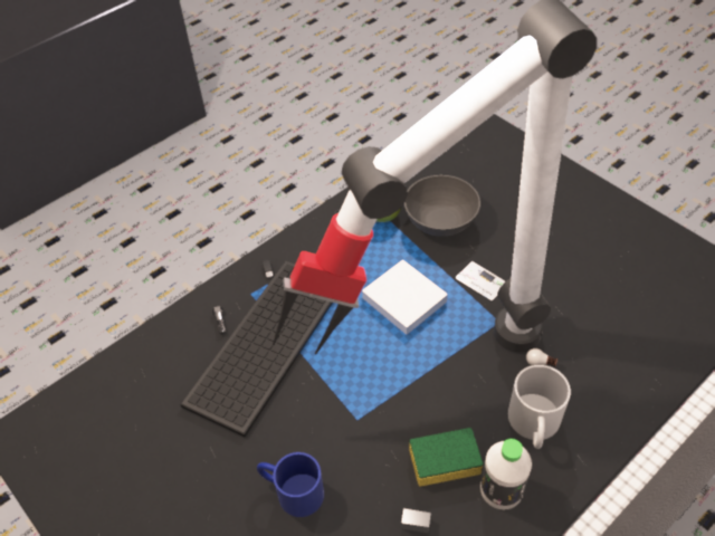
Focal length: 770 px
how far away is the sponge at x=446, y=457 from the camera in this shot
In m, please. Answer in a sentence. The camera is 1.2 m from the sponge at x=446, y=457.
what is distance of the bulb at x=540, y=359 to the camera
In m, please. Answer in a sentence. It's roughly 1.3 m from the lens.
Work out how far pixel x=550, y=350 is from the camera's viewpoint. In m, please. Tell me briefly. Somewhere near 1.4 m.
